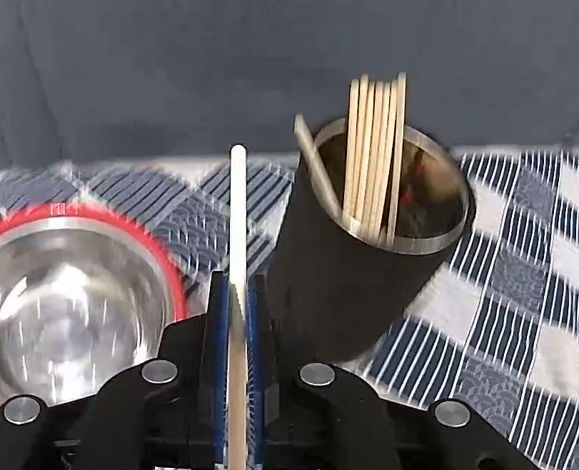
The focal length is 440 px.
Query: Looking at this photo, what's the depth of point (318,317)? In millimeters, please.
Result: 278 mm.
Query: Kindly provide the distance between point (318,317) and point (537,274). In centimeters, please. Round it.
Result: 31 cm.
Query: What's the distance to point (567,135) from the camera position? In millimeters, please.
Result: 568 mm.
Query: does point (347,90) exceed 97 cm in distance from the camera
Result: No.
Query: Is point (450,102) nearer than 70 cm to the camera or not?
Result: Yes.
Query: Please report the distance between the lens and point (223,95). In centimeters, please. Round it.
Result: 38 cm.
